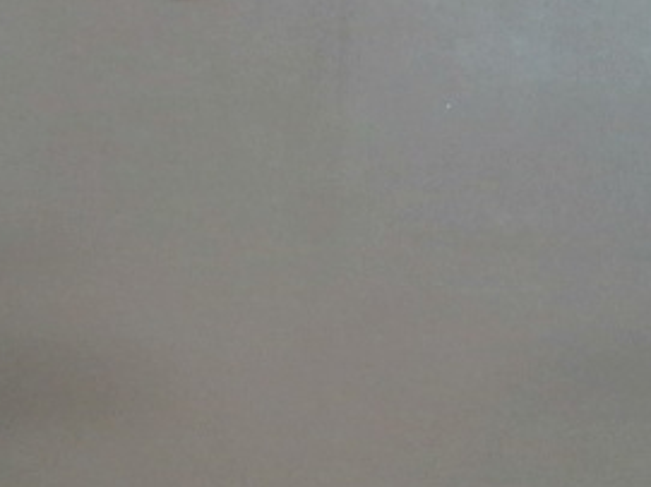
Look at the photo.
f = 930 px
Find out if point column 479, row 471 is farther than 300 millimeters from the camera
yes
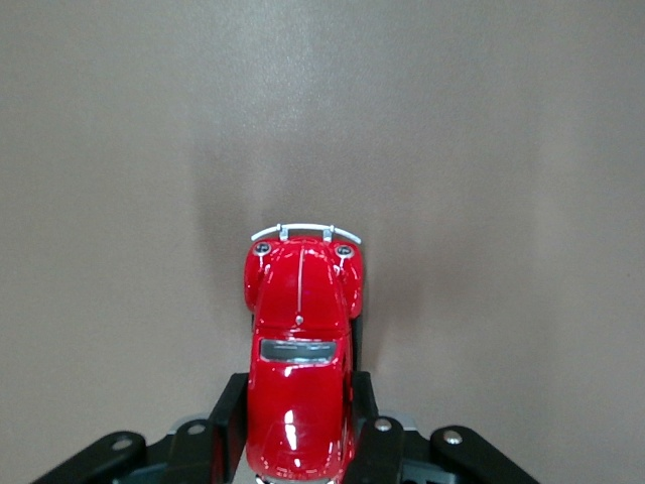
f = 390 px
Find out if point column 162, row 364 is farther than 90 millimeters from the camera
yes
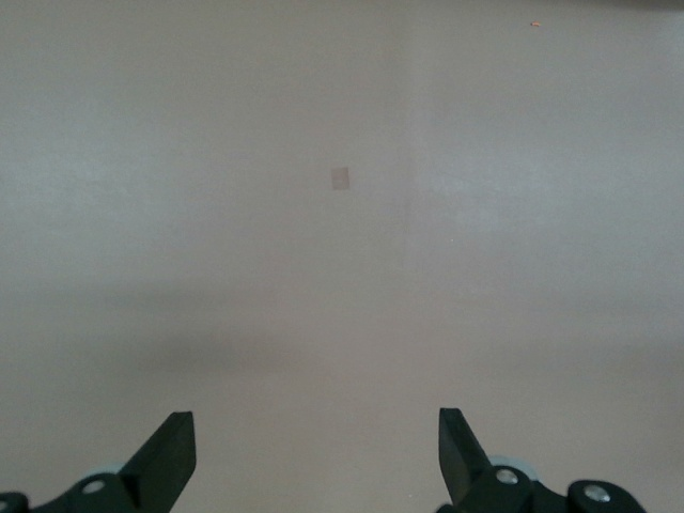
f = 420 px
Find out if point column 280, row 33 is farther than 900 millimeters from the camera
no
